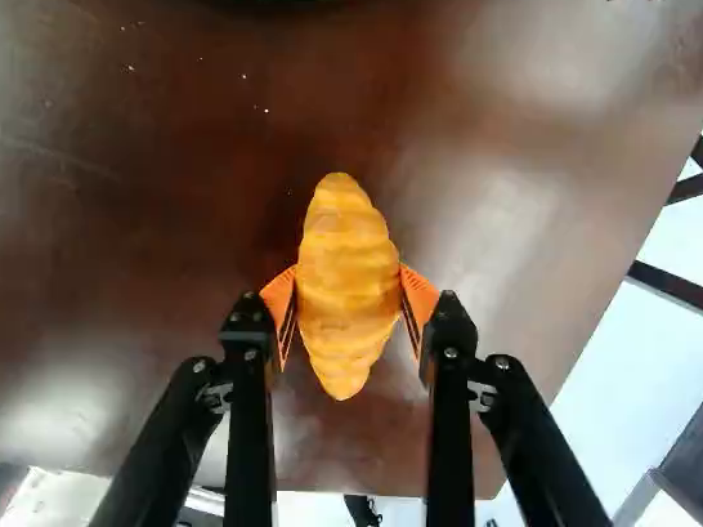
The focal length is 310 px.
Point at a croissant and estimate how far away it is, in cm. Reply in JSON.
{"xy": [349, 287], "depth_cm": 16.2}
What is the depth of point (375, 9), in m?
0.17
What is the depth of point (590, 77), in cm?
20.8
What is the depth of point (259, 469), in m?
0.09
